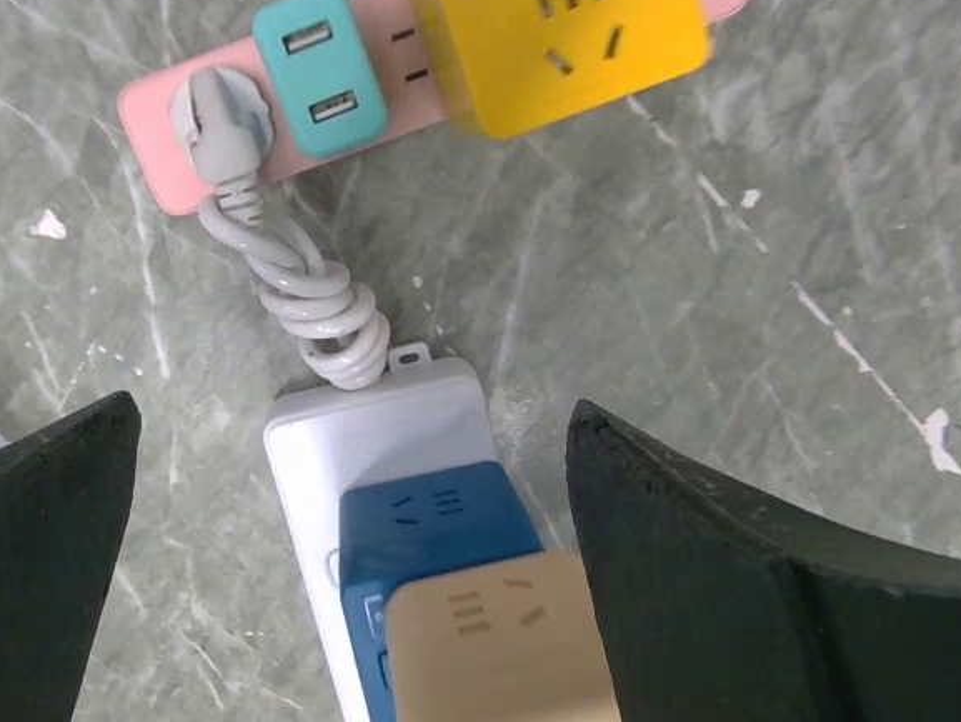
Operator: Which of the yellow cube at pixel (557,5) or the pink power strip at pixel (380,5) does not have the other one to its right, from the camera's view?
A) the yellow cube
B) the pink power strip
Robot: A) the yellow cube
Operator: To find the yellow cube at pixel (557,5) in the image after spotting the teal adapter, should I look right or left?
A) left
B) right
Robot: B) right
